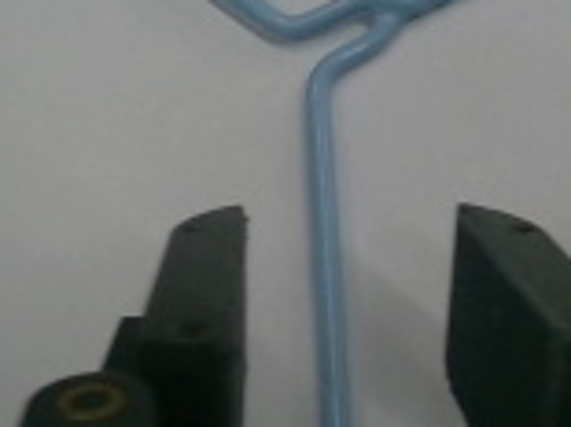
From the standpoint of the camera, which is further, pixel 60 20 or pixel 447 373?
pixel 60 20

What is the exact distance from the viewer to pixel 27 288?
0.139 meters

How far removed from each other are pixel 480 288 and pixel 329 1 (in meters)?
0.083

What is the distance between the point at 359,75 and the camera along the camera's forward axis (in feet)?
0.488

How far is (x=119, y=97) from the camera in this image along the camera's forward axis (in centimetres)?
15.2

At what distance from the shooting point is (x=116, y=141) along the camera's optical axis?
14.8 cm

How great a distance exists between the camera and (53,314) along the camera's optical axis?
0.137 meters

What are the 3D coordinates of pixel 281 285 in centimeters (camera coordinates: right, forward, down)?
(-0.1, 13.6, 1.2)

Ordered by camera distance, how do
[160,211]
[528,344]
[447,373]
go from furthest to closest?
[160,211] > [447,373] > [528,344]

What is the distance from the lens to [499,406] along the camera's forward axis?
3.32 inches

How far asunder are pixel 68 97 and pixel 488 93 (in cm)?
7.8

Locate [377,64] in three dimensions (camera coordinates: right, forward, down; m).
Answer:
(0.017, 0.149, -0.027)

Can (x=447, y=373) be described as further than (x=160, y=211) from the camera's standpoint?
No

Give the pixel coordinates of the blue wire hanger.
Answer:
(329, 296)

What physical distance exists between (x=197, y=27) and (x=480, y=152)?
0.193 ft

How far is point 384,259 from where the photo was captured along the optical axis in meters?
0.136

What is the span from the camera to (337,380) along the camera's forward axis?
0.128m
